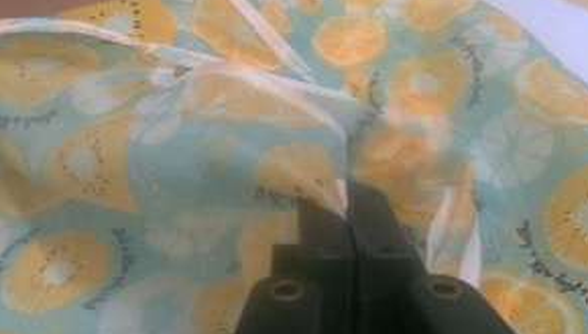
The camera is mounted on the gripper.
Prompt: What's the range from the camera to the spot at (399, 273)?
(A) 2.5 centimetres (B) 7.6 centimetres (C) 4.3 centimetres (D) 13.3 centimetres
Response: (B)

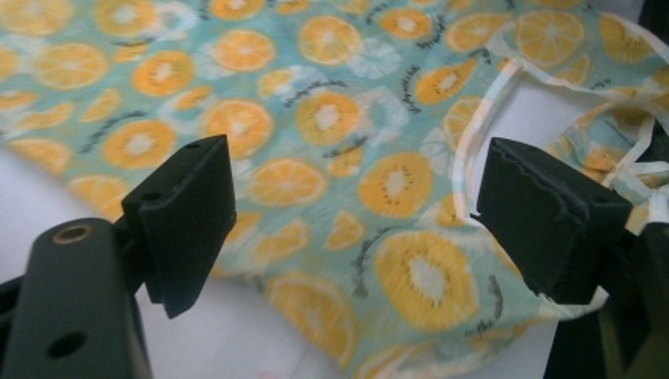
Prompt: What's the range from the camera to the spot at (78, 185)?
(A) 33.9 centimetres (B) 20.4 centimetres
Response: (B)

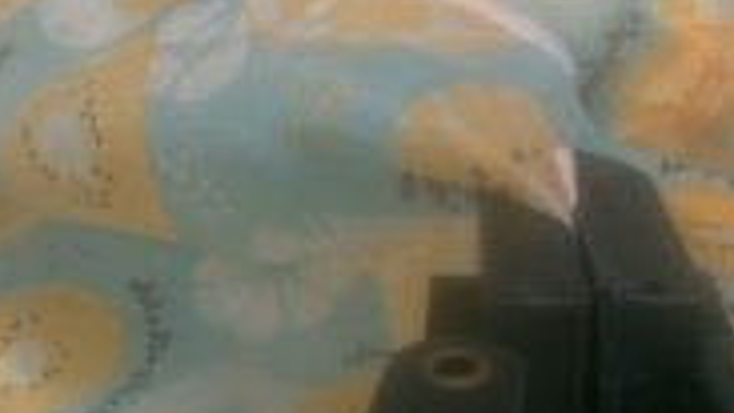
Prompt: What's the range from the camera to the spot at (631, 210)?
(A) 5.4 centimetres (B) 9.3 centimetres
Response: (B)

